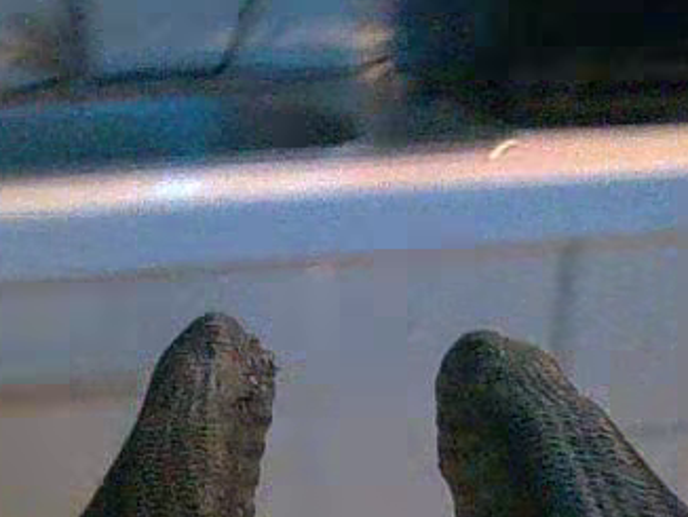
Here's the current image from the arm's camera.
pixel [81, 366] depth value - 39.9cm
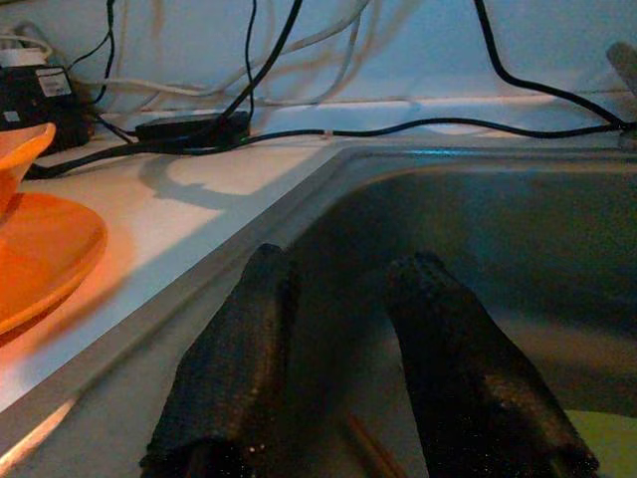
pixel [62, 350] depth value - 14.6cm
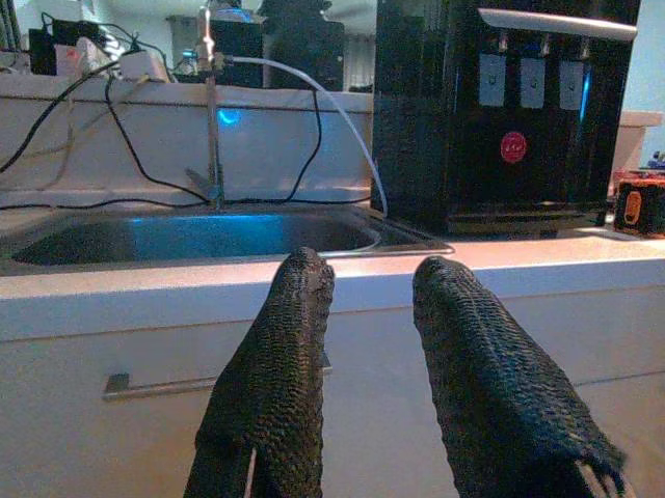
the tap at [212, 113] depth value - 73.9cm
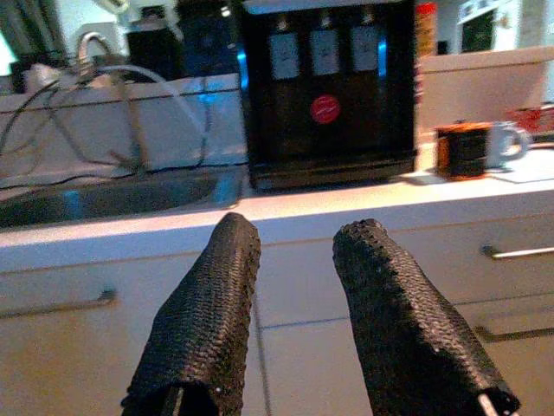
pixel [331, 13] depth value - 50.9cm
